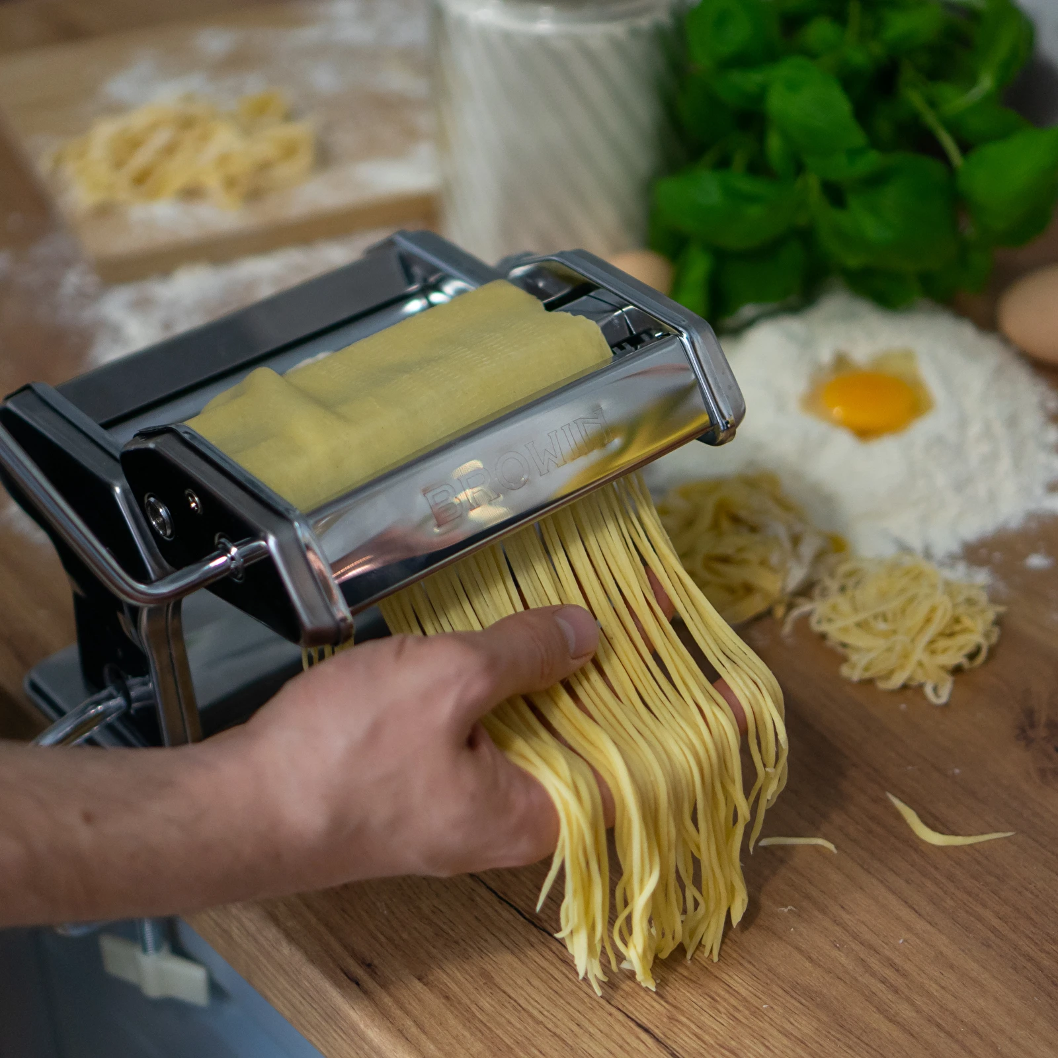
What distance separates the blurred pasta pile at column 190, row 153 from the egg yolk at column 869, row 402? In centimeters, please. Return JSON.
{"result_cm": 44.0}

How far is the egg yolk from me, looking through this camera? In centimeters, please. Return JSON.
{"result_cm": 79.9}

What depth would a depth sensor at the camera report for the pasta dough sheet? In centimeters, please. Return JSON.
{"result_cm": 55.8}

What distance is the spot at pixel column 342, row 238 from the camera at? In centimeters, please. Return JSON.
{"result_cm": 100.3}

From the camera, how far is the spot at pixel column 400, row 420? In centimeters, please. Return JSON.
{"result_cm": 54.9}

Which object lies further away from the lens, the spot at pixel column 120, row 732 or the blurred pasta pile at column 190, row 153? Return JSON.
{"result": "blurred pasta pile at column 190, row 153"}

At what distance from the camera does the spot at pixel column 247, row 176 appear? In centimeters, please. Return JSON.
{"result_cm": 100.1}

